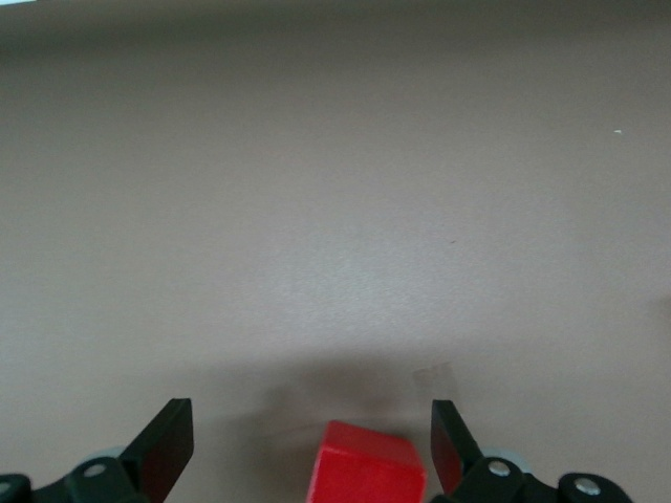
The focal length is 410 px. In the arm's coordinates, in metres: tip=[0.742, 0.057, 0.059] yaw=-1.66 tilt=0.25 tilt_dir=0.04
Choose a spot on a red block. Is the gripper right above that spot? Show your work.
Red block: pixel (364, 465)
Going straight down, the gripper lands at: (325, 384)
Error right in the image ≈ 0.021 m
Error up in the image ≈ -0.028 m
Image right, in the arm's axes = (cos(yaw), sin(yaw)) = (cos(-1.66), sin(-1.66)) = (-0.089, -0.996)
Image up, in the arm's axes = (-sin(yaw), cos(yaw)) = (0.996, -0.089)
Move = error right * image right + error up * image up = 0.021 * (-0.089, -0.996) + (-0.028) * (0.996, -0.089) = (-0.030, -0.018) m
New position = tip + move = (0.742, 0.057) + (-0.030, -0.018) = (0.712, 0.039) m
Length of the move = sqrt((-0.030)^2 + (-0.018)^2) = 0.035 m
Lined up (within 0.02 m)? 0.035 >= 0.02, so no
